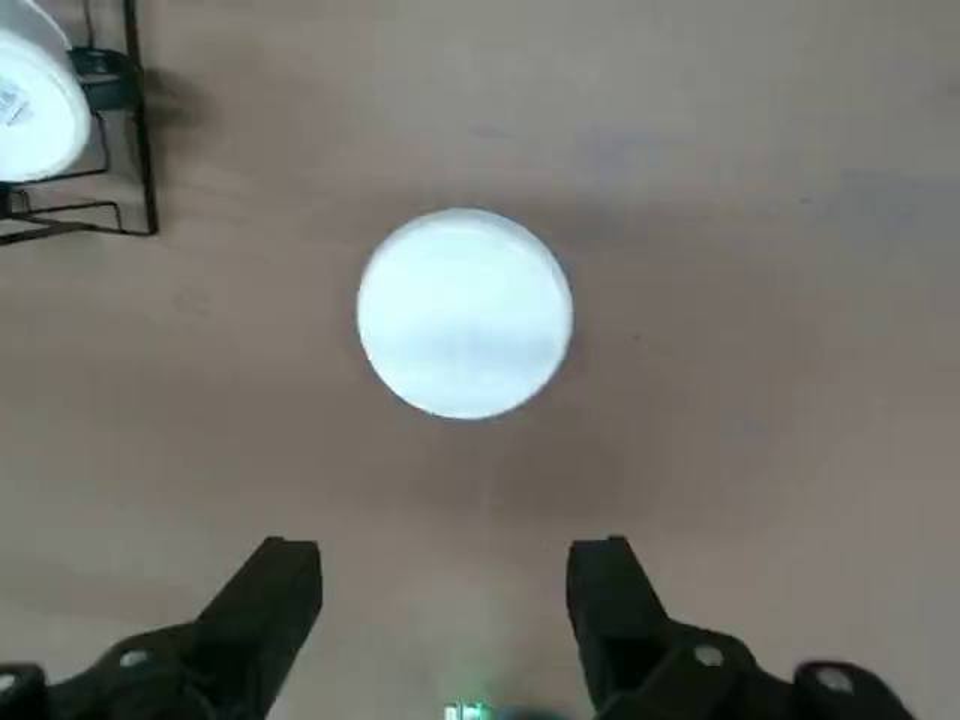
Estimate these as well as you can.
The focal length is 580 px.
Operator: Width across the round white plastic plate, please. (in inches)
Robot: 6.9 in
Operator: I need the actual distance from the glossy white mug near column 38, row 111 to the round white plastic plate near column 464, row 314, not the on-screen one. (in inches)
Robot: 11.6 in
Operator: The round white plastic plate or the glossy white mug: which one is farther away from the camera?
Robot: The round white plastic plate
